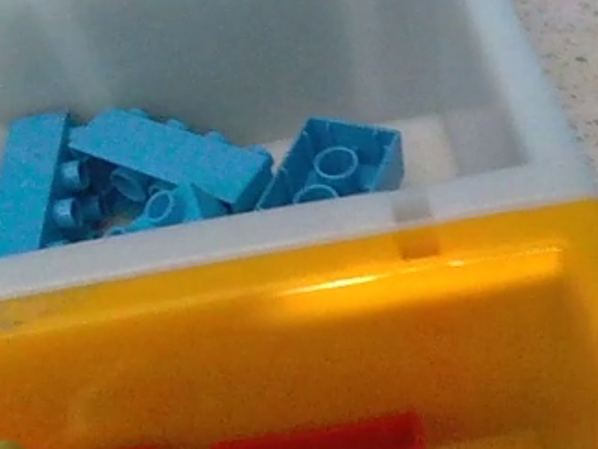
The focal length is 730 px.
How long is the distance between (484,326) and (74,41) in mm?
156

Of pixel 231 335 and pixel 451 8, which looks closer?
pixel 231 335

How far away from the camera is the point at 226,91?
24.3 cm

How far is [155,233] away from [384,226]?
0.044 m

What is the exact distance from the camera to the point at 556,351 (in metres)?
0.141

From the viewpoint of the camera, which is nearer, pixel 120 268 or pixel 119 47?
pixel 120 268

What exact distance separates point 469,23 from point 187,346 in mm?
103

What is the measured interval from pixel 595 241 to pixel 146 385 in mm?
89

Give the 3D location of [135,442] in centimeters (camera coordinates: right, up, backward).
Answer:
(-3.5, -4.7, -16.1)

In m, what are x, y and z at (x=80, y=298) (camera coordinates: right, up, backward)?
(-0.039, -0.013, -0.135)

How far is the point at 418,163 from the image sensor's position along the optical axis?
0.244m

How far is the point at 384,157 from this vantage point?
21.2cm

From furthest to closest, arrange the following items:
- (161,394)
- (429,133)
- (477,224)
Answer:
(429,133)
(161,394)
(477,224)

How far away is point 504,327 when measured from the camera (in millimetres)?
137

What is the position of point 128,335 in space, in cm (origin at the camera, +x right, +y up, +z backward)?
(-3.0, -2.0, -13.4)

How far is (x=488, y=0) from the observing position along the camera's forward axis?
174mm

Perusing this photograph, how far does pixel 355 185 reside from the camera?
21.6 centimetres

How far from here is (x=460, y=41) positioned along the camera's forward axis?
0.629 feet

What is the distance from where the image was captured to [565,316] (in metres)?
0.127

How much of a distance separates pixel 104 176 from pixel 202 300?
0.384 ft

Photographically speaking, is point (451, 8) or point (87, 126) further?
point (87, 126)

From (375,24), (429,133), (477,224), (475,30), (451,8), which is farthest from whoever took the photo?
(429,133)

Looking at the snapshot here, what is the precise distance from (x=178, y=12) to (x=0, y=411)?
0.125m
